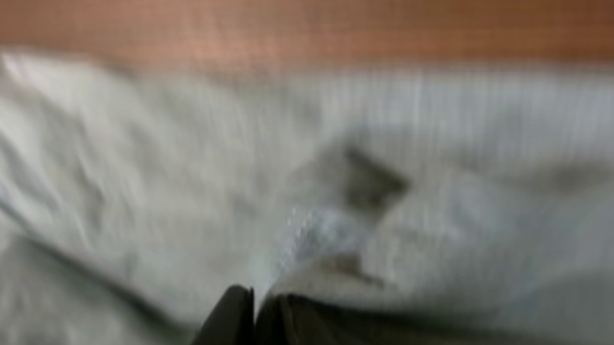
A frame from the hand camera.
**Question:** Can you tell how far the surface at 313,313 is from the camera in centimetres?
**Answer:** 8.0 centimetres

**Question:** Can you tell how far the surface at 178,185 is from the camera in centimetres?
**Answer:** 17.6 centimetres

**Question:** Can you tell how far the surface at 483,71 is from the camera in centimetres?
**Answer:** 12.5 centimetres

**Question:** Can you tell how far the surface at 610,99 is from the camera in centimetres?
**Answer:** 11.0 centimetres

**Question:** Can you tell how far the surface at 373,200 is from the camera in centimetres?
**Answer:** 13.5 centimetres

**Question:** Can you tell how far the surface at 365,231 is from the camera in centimetres?
**Answer:** 13.4 centimetres

